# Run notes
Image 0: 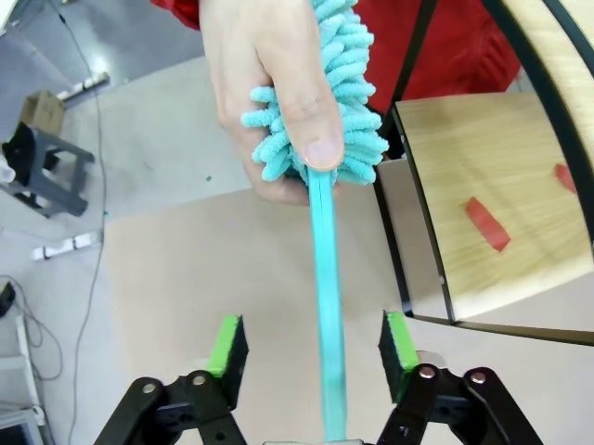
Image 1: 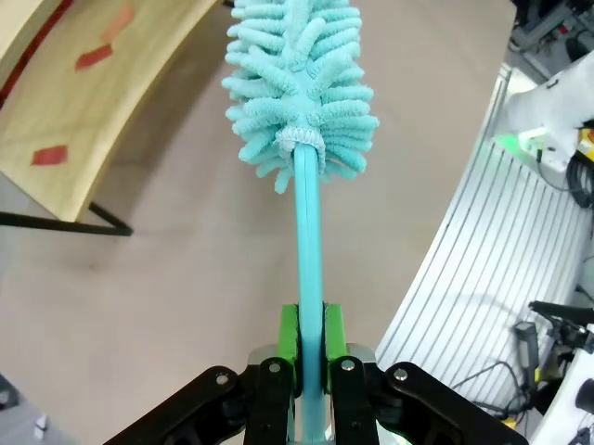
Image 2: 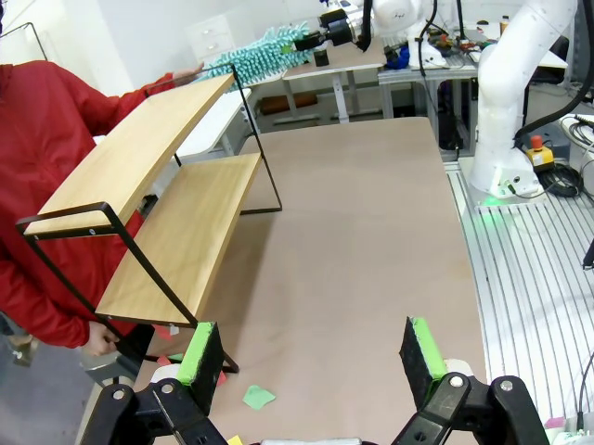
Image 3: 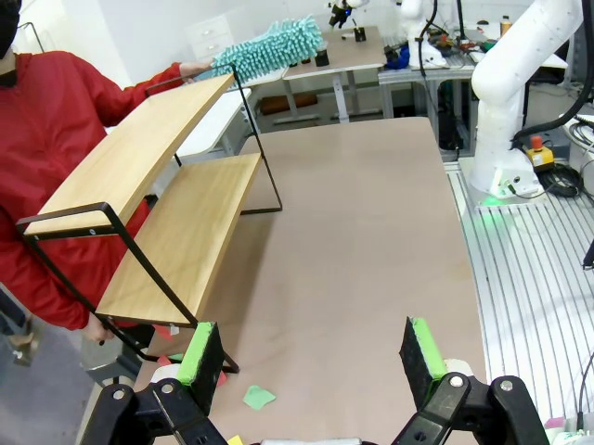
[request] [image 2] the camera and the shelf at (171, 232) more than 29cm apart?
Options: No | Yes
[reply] Yes
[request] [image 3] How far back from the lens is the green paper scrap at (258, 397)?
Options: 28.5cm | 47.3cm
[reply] 47.3cm
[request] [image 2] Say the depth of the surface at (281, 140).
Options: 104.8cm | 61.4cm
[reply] 104.8cm
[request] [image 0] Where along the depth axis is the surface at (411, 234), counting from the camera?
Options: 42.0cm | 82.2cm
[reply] 42.0cm
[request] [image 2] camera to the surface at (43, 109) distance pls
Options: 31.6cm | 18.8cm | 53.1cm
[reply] 53.1cm
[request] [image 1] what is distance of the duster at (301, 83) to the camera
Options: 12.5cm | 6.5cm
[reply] 12.5cm
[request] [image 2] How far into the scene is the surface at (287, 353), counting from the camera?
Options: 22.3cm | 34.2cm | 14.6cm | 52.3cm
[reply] 52.3cm
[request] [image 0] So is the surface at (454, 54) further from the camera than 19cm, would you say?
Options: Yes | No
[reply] Yes
